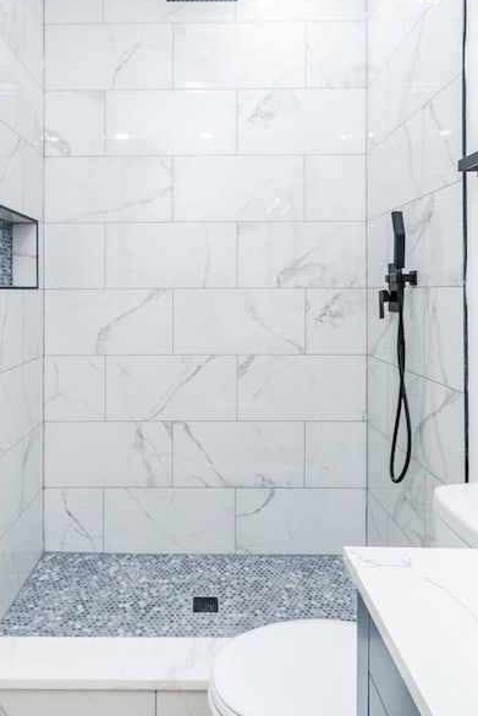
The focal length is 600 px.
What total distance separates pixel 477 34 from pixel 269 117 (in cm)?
114

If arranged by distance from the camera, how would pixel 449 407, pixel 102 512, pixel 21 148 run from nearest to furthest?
pixel 449 407 < pixel 21 148 < pixel 102 512

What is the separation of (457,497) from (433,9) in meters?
1.44

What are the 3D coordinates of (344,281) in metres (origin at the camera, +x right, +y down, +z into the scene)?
(0.45, -0.33, 2.57)

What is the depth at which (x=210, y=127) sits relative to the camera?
2.51 m

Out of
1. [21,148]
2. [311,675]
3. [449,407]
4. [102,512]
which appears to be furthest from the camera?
[102,512]

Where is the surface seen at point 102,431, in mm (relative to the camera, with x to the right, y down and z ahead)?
(-588, 311, 2629)

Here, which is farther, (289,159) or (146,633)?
(289,159)

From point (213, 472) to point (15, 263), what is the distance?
1.21 meters

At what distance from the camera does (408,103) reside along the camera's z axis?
2012 mm

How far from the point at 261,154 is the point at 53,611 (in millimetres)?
1937

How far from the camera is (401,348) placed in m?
1.99

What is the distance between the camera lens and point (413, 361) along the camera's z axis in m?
2.04

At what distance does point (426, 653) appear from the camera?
0.66 m

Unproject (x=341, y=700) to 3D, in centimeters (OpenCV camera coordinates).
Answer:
(20, 66, 121)

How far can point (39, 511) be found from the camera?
8.58 feet

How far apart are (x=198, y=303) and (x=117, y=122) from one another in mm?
846

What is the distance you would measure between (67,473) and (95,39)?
6.11 feet

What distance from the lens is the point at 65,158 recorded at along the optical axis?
2.53 m

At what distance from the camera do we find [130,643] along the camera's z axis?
189 centimetres

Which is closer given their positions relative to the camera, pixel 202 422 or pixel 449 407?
pixel 449 407

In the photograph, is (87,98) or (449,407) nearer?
(449,407)

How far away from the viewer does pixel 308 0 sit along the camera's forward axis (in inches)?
97.1
